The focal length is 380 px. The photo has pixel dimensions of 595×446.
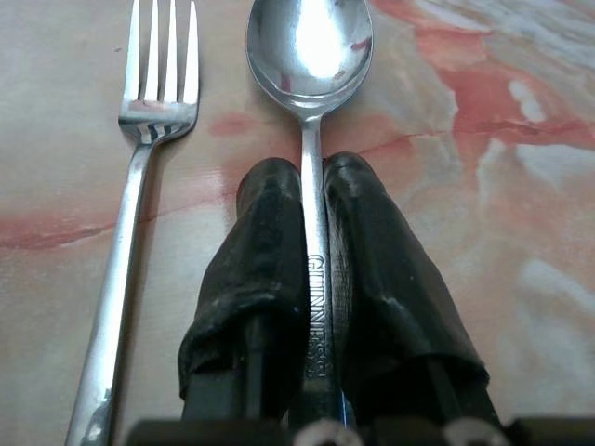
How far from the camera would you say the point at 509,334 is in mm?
88

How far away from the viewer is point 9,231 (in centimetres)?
8.7

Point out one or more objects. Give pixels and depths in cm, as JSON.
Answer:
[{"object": "fork", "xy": [139, 187], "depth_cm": 9.5}, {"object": "spoon", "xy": [310, 56], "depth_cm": 12.1}]

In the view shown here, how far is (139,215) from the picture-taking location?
9.2 cm

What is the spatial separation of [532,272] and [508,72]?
9.7cm

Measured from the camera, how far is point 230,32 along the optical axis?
130 millimetres

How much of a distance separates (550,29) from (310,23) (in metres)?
0.136

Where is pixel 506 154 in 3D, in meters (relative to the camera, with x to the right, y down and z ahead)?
(0.073, -0.021, 0.126)

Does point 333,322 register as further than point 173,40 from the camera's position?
No

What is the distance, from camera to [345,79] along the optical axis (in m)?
0.123

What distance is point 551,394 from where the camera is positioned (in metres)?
0.082

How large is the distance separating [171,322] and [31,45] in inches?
4.28

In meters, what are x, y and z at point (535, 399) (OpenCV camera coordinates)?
(0.053, 0.040, 0.081)

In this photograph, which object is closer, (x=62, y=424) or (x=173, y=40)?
(x=62, y=424)

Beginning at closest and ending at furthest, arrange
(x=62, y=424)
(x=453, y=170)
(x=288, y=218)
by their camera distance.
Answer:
(x=62, y=424)
(x=288, y=218)
(x=453, y=170)

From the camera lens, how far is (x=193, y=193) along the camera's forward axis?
0.098 metres

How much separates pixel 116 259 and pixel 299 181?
2.08 inches

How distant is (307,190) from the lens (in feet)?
0.362
